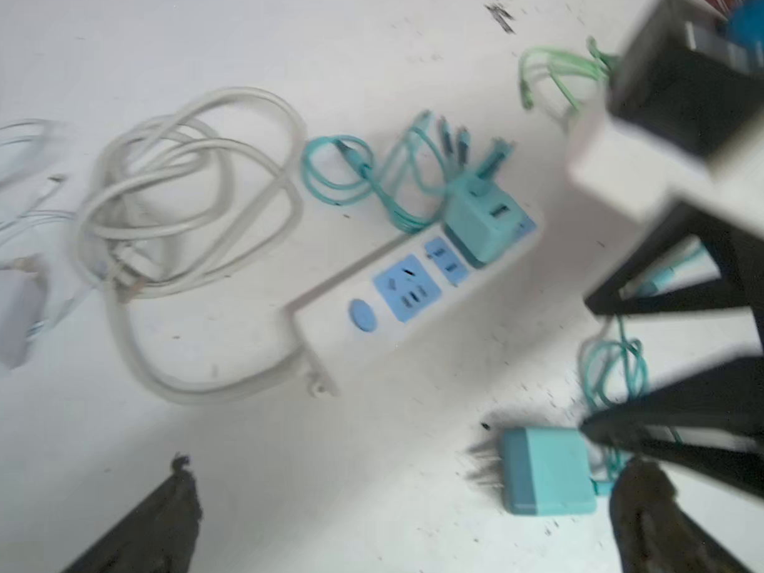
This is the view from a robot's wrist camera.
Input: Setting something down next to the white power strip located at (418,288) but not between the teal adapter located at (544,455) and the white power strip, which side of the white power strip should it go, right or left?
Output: left
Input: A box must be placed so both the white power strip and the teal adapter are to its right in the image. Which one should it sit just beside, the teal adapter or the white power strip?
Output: the white power strip
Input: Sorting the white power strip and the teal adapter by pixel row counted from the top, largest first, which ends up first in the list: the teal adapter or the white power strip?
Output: the teal adapter
